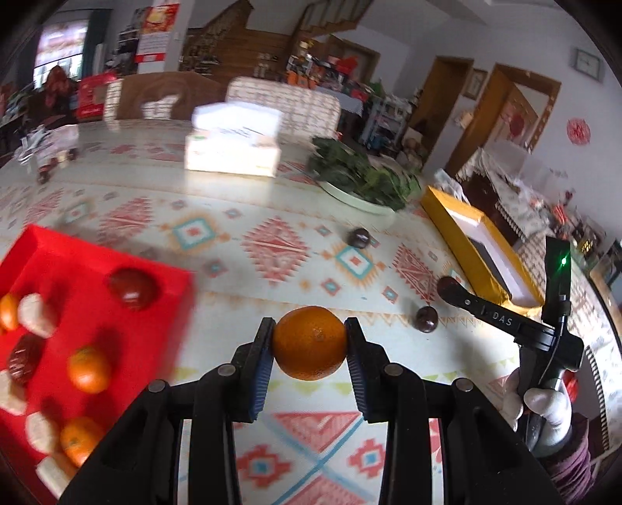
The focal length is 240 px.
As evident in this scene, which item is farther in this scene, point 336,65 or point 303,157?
point 336,65

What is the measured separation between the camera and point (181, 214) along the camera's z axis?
0.246m

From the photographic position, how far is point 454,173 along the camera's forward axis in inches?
88.92

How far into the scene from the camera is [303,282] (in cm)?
23.1

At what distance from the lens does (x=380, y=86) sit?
3492 millimetres

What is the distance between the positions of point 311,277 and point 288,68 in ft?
9.079

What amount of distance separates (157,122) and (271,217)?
493 mm

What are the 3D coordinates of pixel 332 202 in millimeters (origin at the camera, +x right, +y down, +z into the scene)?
(34, -92, 361)

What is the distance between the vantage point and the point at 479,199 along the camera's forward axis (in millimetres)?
1350

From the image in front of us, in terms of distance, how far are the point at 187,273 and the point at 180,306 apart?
0.025m

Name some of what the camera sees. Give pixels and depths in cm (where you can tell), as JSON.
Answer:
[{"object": "red tray", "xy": [78, 272]}, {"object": "round dark fruit", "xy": [427, 319], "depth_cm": 21.8}]

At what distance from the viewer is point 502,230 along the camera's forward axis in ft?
3.772

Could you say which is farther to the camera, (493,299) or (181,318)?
(493,299)

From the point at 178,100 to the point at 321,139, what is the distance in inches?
23.21

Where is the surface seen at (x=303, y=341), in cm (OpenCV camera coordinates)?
(-0.3, 3.3, 9.5)

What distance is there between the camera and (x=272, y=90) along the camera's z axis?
0.660 meters

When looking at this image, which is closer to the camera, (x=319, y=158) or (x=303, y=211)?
(x=303, y=211)

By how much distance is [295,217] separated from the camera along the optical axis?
0.302 metres
